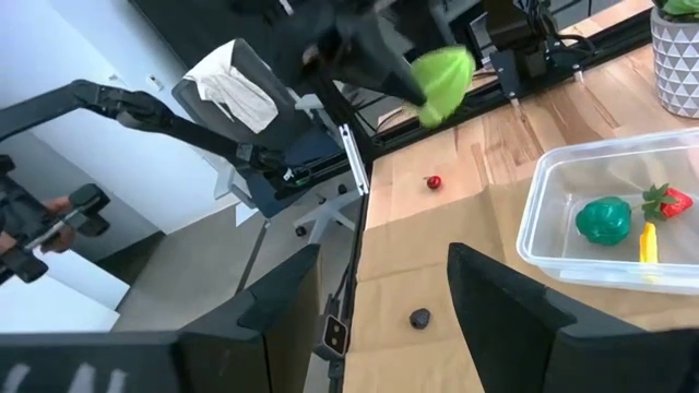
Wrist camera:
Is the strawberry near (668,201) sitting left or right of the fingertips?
right
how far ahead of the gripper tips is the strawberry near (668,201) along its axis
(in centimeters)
23.8 centimeters
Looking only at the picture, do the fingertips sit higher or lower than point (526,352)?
higher
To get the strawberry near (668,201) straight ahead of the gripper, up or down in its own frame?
down
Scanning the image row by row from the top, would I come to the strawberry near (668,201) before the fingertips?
yes
